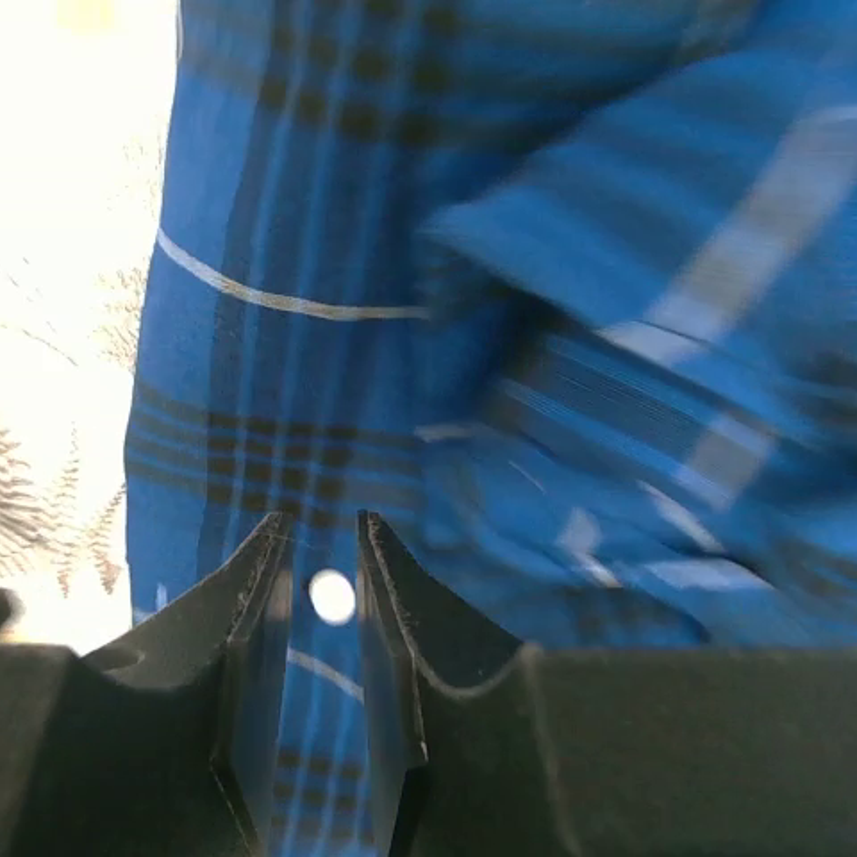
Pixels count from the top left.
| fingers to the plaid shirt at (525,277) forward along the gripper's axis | 39 millimetres |
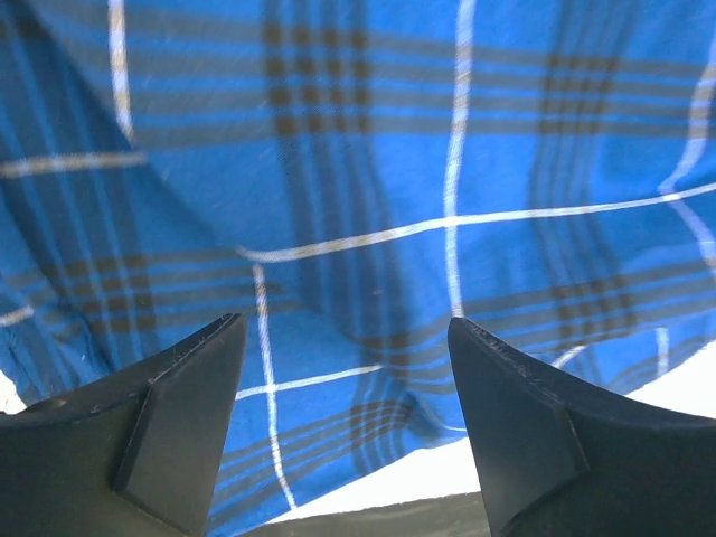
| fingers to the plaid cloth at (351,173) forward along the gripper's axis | 59 millimetres |
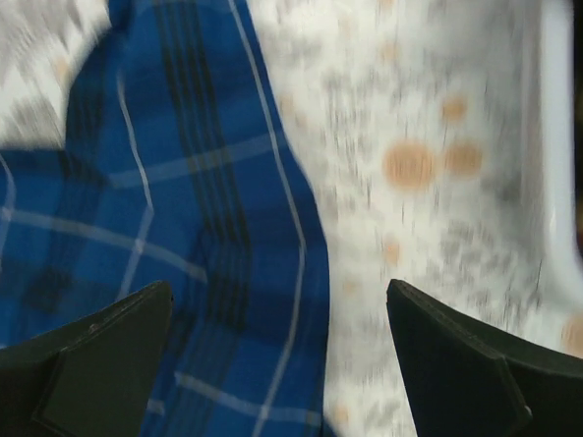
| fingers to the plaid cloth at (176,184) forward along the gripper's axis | 142 millimetres |
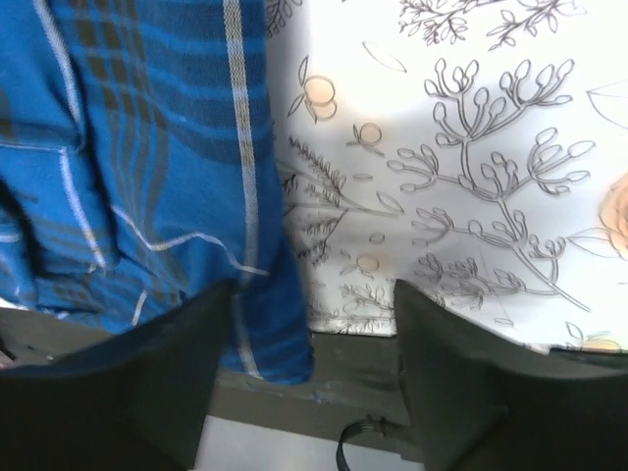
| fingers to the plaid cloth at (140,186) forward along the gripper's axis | 24 millimetres |
